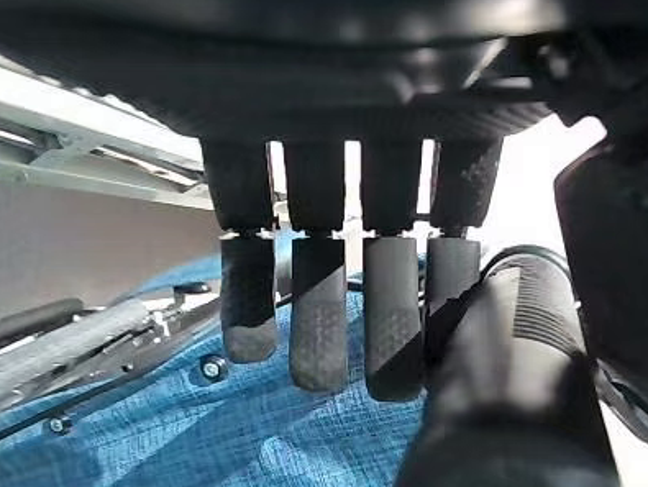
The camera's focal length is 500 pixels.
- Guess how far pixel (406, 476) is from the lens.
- It's about 8.3 centimetres away.
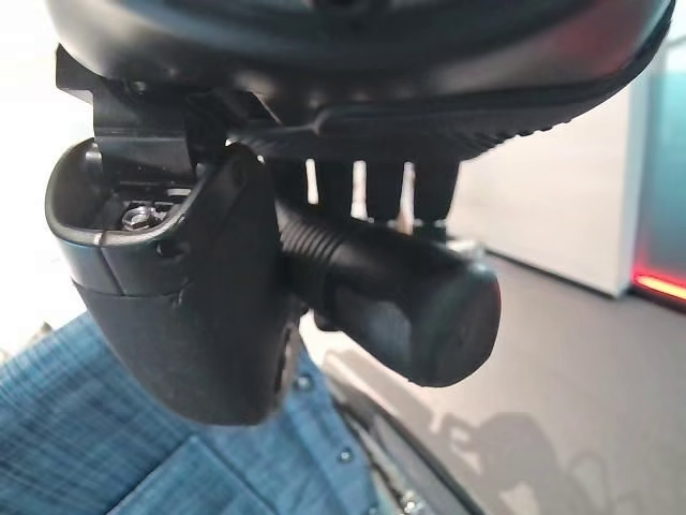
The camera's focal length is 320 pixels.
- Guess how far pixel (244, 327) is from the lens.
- It's about 7.3 centimetres away.
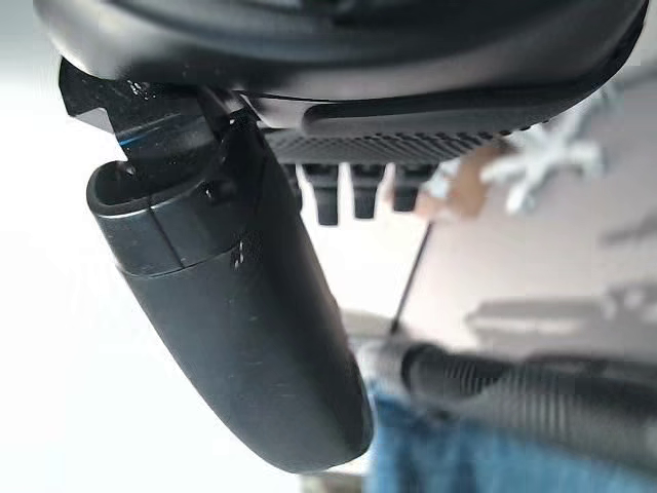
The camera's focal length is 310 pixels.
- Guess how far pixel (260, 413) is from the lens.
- It's about 7.8 centimetres away.
